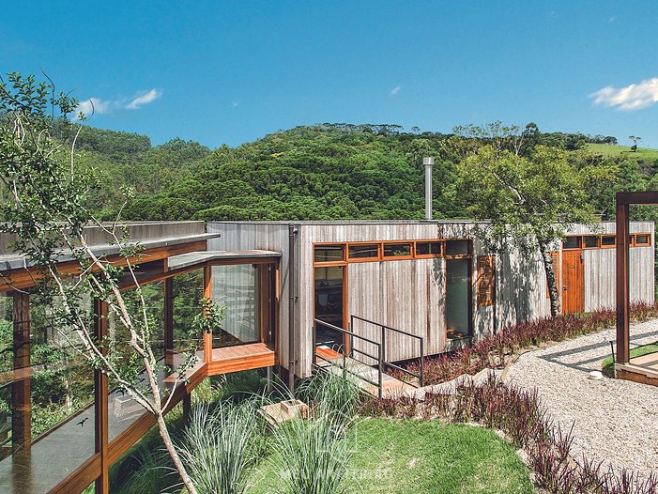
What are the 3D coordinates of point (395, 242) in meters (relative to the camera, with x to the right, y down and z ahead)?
(1.23, -0.08, 8.76)

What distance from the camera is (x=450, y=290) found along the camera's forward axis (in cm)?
963

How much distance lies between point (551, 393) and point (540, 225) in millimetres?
3984

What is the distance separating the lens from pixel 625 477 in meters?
4.05

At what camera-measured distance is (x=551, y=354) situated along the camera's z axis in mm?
8566

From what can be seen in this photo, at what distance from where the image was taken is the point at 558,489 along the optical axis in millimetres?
4115

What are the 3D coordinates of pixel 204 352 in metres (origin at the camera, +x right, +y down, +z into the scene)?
(-2.07, 1.75, 7.94)

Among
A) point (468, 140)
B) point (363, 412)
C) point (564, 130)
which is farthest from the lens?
point (564, 130)

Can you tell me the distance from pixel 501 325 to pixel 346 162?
17.7 m

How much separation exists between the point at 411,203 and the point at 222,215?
29.9ft

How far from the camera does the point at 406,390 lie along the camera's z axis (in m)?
7.34

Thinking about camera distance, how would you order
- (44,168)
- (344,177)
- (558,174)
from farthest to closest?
(344,177) → (558,174) → (44,168)

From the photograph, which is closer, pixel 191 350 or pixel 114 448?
pixel 191 350

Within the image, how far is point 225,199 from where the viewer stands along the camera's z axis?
2339cm

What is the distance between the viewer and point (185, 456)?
595 centimetres

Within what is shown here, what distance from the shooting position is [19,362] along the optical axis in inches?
145

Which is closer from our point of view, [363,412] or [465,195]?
[363,412]

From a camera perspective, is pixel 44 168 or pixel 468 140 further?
pixel 468 140

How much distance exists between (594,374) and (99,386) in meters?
6.88

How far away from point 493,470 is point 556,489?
0.60 metres

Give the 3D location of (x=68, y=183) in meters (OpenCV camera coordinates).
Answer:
(-1.84, -0.45, 3.40)

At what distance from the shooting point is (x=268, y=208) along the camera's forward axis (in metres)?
22.3

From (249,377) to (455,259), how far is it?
5.07 metres
